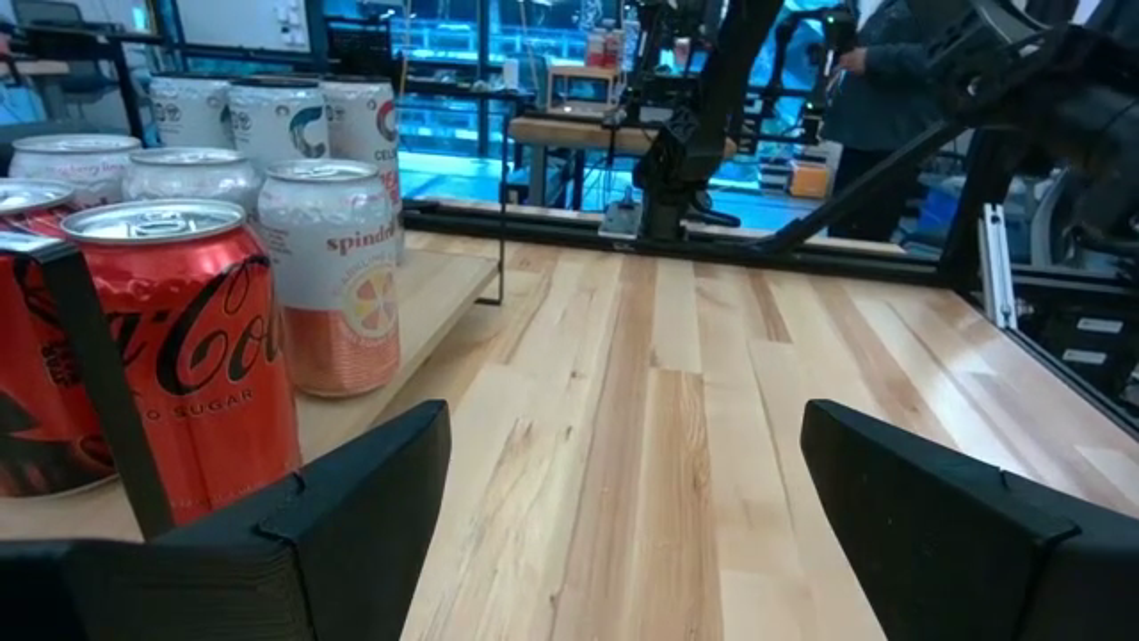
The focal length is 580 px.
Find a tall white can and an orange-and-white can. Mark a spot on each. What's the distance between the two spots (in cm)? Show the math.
Tall white can: pixel (274, 104), depth ≈ 36.1 cm
Orange-and-white can: pixel (326, 216), depth ≈ 28.0 cm
Gap across the image ≈ 11.0 cm
Depth gap = 36.1 - 28.0 = 8.1 cm
Total distance = √(gap across the image² + depth gap²) = √(11.0² + 8.1²) = 13.7 cm
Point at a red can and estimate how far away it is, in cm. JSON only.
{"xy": [175, 257], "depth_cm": 19.2}
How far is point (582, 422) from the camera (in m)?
0.402
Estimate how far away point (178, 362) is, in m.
0.195
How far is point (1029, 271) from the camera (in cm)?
76.4
